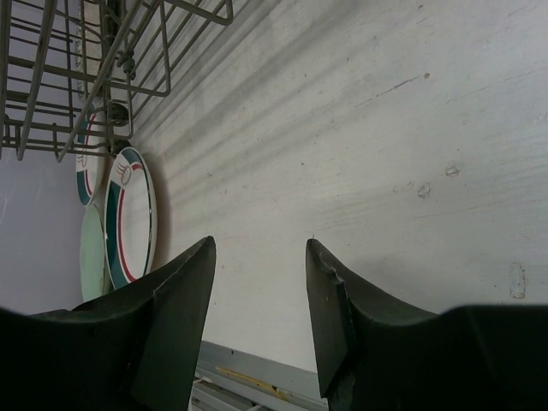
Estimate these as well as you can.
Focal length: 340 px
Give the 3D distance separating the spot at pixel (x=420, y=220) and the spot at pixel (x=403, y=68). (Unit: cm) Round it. Around 8cm.
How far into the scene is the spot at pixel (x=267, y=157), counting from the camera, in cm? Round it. The camera is 25cm from the spot at pixel (x=267, y=157).
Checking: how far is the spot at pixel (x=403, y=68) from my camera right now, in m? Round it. 0.17m or so.
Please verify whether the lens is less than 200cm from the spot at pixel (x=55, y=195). yes
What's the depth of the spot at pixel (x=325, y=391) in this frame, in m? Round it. The camera is 0.10m from the spot at pixel (x=325, y=391).
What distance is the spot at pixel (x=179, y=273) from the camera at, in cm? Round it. The camera is 10cm from the spot at pixel (x=179, y=273).
